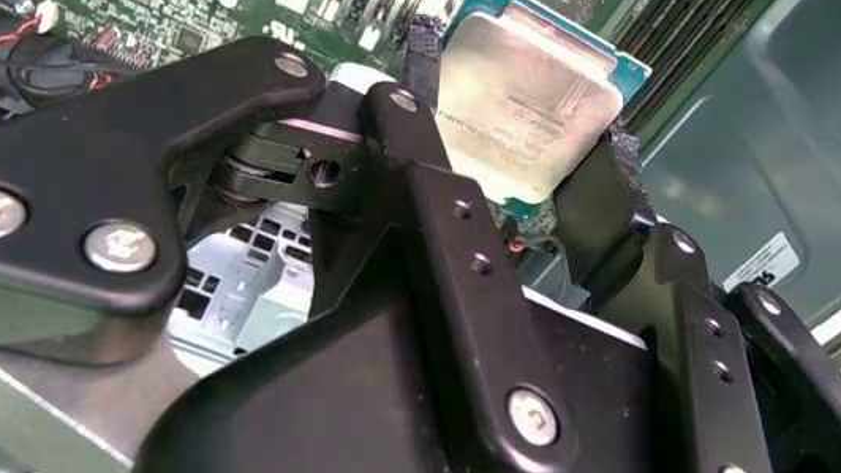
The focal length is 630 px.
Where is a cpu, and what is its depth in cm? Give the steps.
Pixel: (528, 103)
Edge pixels: (439, 54), (592, 146)
Apparent size = sqrt((592 - 439)**2 + (146 - 54)**2) = 179 px
Physical size ~ 4.3 cm
Depth = focal length * physical size / apparent size = 630 * 4.3 / 179 = 15.1 cm
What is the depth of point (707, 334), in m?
0.090
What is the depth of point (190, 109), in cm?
8.3
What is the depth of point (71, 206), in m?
0.062
